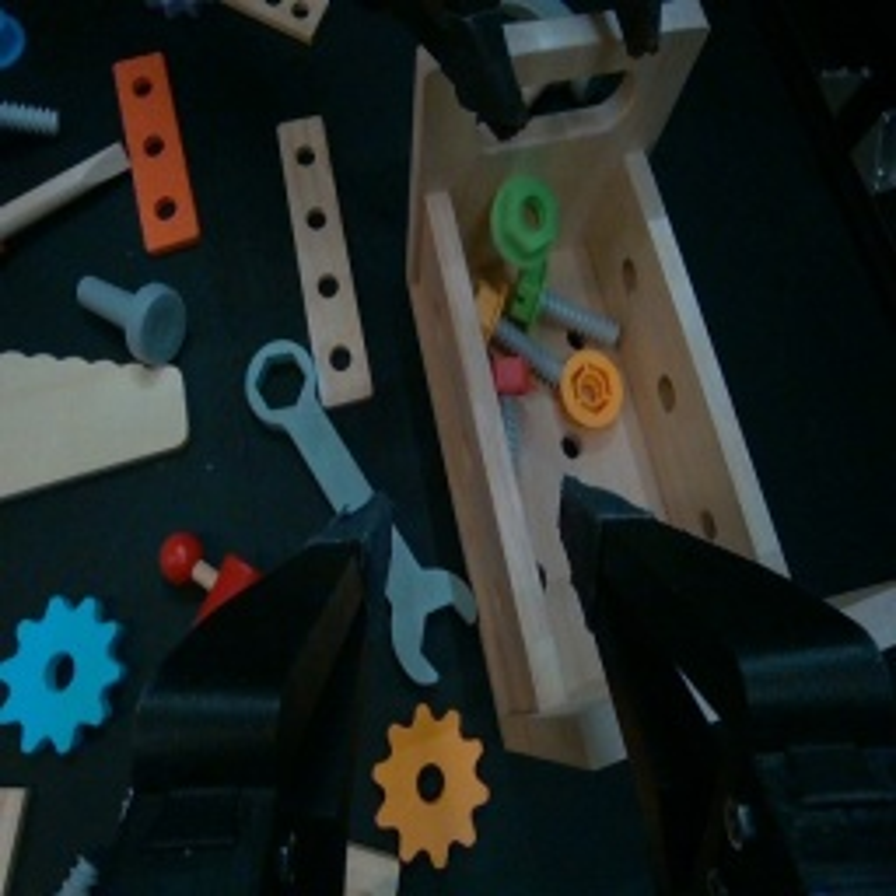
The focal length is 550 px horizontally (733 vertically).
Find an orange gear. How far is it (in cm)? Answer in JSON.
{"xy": [439, 782], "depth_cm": 26.0}
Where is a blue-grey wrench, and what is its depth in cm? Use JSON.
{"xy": [344, 481], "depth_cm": 28.7}
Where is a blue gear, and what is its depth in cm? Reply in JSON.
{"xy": [54, 670], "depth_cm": 25.4}
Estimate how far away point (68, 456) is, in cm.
27.8
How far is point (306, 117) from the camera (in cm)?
35.2
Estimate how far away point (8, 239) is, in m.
0.31
